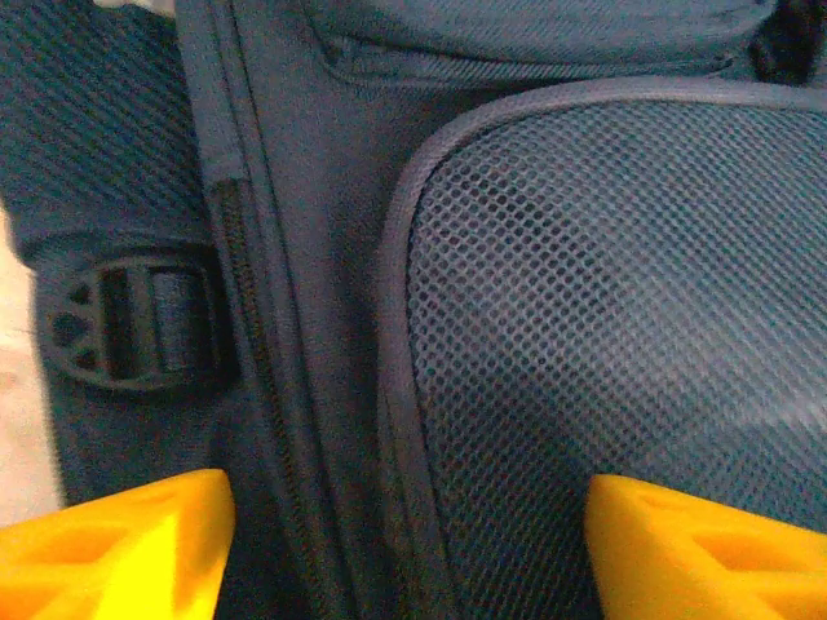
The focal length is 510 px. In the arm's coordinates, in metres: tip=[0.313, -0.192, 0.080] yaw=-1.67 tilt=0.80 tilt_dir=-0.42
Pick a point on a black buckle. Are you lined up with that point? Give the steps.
Black buckle: at (138, 323)
Going straight down, the gripper lands at: (409, 499)
Gap right in the picture ≈ -0.055 m
Gap up in the picture ≈ 0.035 m
Picture right, in the arm's axes = (cos(yaw), sin(yaw)) = (cos(-1.67), sin(-1.67)) = (-0.099, -0.995)
Picture up, in the arm's axes = (-sin(yaw), cos(yaw)) = (0.995, -0.099)
Move = gap right × picture right + gap up × picture up = -0.055 × (-0.099, -0.995) + 0.035 × (0.995, -0.099) = (0.040, 0.051) m
Target = tip + move = (0.313, -0.192) + (0.040, 0.051) = (0.353, -0.141) m
Distance to move = √(0.040² + 0.051²) = 0.065 m
Lined up (within 0.02 m)? 0.065 ≥ 0.02, so no
